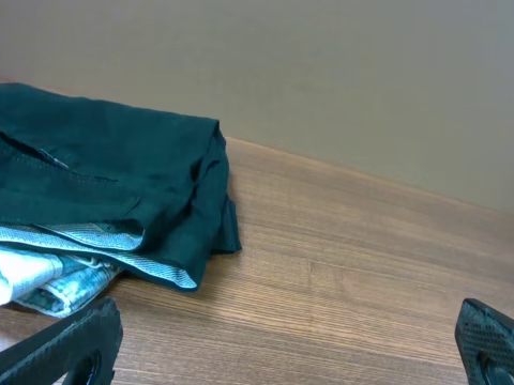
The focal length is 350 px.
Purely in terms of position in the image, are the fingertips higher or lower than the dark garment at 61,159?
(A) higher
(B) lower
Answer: (B)
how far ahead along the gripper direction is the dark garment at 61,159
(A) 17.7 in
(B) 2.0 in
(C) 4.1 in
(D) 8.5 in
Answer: (D)
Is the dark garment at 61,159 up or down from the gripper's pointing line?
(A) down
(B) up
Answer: (A)
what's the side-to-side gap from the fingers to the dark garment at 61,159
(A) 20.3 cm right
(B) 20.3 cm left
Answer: (B)
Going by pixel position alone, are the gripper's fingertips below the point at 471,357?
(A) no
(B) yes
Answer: (A)
